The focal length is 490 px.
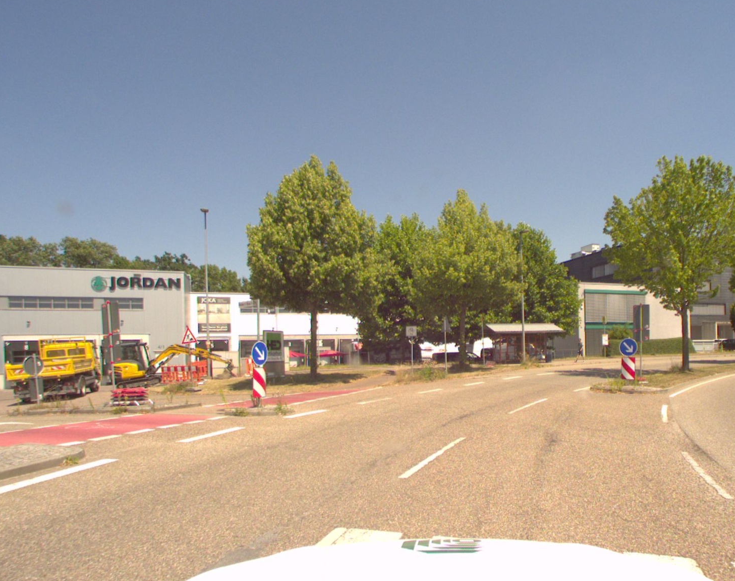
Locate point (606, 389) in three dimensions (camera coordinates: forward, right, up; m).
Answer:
(15.13, 8.03, -3.22)

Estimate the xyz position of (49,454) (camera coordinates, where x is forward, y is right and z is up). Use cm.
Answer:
(717, -429, -225)

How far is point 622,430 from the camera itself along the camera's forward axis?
8427mm

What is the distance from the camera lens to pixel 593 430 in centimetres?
861

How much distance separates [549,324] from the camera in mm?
33761

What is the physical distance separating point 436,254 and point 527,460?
18.0 meters

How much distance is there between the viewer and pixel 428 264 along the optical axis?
82.0ft

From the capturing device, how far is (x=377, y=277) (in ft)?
74.9

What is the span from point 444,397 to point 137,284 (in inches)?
1802

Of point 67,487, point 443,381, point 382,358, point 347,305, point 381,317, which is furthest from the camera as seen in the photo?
point 382,358

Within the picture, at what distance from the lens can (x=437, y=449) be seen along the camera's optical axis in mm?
7387

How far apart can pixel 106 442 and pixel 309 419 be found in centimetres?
378

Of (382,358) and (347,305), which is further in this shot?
(382,358)

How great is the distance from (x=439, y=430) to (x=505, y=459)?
8.72 ft

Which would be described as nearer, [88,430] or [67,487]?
[67,487]

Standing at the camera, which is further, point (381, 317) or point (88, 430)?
point (381, 317)

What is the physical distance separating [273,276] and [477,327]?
19.1 metres

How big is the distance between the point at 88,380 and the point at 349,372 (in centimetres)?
1345

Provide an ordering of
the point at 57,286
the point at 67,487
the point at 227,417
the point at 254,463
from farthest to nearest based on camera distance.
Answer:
the point at 57,286
the point at 227,417
the point at 254,463
the point at 67,487

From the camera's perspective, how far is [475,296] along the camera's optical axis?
23.7 metres

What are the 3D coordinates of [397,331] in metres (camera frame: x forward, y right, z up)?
(34.53, 2.33, -2.90)

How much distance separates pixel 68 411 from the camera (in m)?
14.9

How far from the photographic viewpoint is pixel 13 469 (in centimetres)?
647
